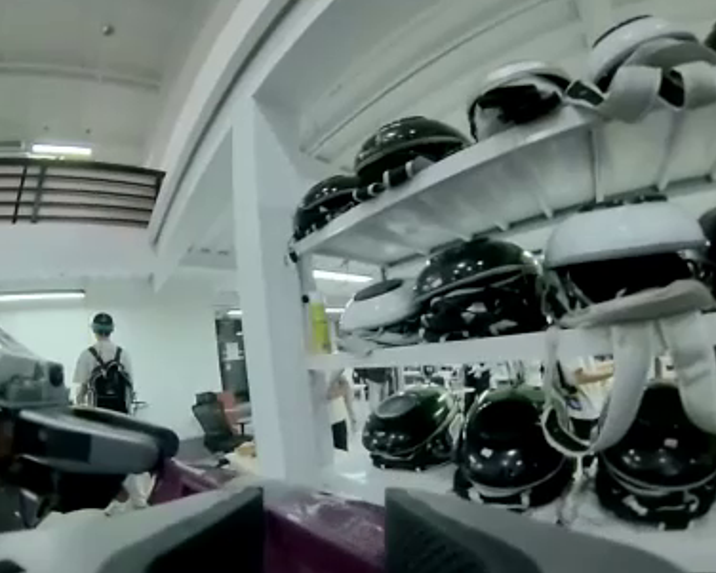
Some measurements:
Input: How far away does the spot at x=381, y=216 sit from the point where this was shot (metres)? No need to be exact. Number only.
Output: 0.85
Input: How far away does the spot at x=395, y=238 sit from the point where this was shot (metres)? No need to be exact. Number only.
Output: 1.11
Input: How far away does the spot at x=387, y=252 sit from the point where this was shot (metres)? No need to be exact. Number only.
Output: 1.27
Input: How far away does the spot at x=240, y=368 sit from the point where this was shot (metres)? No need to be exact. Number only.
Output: 4.36
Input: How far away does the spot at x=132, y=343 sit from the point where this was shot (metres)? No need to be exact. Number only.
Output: 3.22
